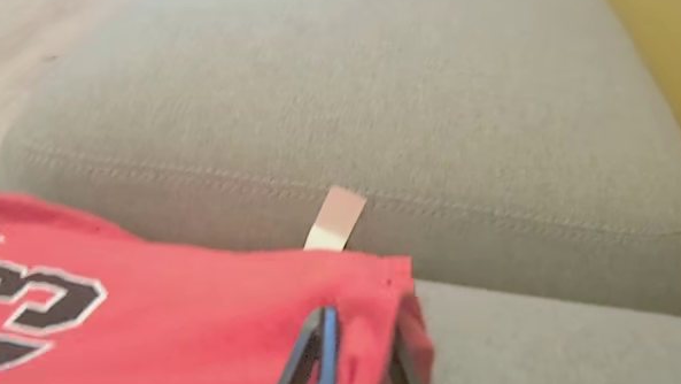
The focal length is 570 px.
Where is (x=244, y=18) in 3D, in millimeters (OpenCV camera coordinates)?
(-84, -149, 523)

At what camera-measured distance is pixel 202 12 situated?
0.536 meters

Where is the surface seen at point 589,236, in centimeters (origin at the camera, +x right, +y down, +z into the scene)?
(16.9, 3.0, 38.3)

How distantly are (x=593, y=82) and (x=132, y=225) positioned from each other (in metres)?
0.395

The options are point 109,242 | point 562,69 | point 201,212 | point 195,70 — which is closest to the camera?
point 109,242

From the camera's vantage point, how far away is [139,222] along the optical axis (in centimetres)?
40.1

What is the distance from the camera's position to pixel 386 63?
473 mm

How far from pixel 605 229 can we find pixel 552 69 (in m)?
0.175

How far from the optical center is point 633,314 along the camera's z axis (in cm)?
28.3

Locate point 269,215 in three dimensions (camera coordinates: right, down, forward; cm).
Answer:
(-4.9, 1.7, 39.1)

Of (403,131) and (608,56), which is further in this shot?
(608,56)

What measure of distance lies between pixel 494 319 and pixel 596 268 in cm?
16.0

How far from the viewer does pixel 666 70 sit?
601 mm

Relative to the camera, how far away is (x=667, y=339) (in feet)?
0.862

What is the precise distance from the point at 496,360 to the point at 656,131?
12.47 inches

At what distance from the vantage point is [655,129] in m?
0.465

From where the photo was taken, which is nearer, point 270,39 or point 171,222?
point 171,222

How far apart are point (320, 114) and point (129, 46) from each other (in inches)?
7.19

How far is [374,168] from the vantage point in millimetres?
396

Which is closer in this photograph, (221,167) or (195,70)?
(221,167)

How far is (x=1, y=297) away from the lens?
0.700 ft

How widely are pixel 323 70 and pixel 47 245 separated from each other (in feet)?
0.884

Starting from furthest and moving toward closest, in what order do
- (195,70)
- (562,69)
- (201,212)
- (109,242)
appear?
(562,69)
(195,70)
(201,212)
(109,242)
